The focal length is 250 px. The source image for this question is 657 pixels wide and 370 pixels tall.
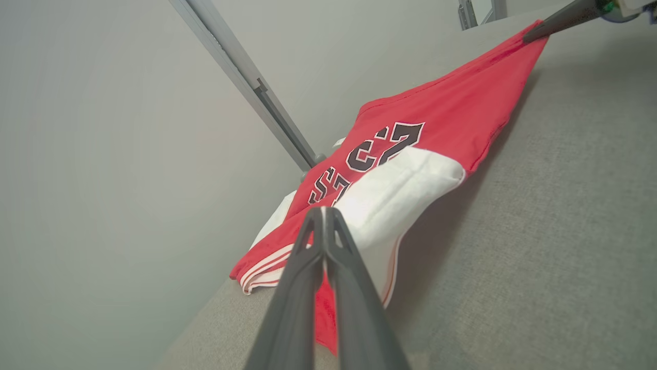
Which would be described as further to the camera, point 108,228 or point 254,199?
point 254,199

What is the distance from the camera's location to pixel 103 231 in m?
0.448

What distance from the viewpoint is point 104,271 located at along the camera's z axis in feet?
1.484

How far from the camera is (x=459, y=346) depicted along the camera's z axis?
16.2 centimetres

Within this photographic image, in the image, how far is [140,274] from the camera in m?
0.489

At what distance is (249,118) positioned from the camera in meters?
0.601

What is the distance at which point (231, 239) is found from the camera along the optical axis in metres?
0.601

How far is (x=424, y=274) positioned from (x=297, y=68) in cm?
60.4

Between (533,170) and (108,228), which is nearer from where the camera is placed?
(533,170)

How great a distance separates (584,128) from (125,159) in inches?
26.08

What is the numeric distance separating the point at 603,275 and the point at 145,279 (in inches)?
25.89

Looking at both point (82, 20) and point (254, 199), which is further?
point (254, 199)

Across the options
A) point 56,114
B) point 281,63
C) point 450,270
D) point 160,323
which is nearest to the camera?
point 450,270

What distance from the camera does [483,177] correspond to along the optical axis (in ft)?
0.818

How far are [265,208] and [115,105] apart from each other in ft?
1.177

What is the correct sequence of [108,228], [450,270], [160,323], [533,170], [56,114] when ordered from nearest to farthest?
1. [450,270]
2. [533,170]
3. [56,114]
4. [108,228]
5. [160,323]

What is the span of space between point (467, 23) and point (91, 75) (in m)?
1.279

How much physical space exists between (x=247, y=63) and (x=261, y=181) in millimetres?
274

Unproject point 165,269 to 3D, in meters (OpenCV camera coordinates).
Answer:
(-0.343, 0.177, 0.518)

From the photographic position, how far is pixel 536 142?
255 millimetres

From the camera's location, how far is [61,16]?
381 mm

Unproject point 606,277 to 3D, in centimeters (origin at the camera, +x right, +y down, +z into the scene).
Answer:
(16.9, 5.6, 14.2)

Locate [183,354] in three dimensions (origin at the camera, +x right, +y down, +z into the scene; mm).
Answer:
(-184, 214, 305)
